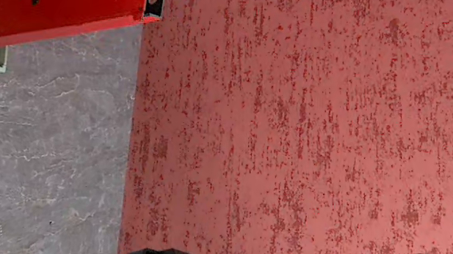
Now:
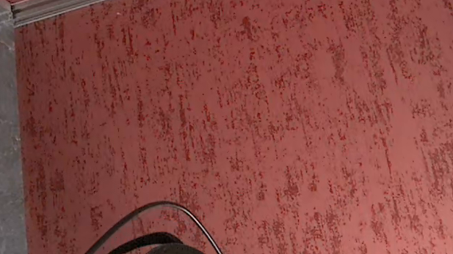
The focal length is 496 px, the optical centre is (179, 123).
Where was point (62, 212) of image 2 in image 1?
[160, 179]
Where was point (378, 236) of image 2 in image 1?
out of view
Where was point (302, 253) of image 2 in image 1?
out of view
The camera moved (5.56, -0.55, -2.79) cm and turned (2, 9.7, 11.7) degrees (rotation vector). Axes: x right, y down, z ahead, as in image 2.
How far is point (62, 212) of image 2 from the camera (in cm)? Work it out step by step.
Match in image 1: (160, 179)
Lens distortion: small, but non-square pixels can throw off triangulation
Depth by eye ≈ 94.6 cm
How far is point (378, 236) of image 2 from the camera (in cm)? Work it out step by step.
Match in image 1: out of view, so can't triangulate
Depth by eye ≈ 78.0 cm
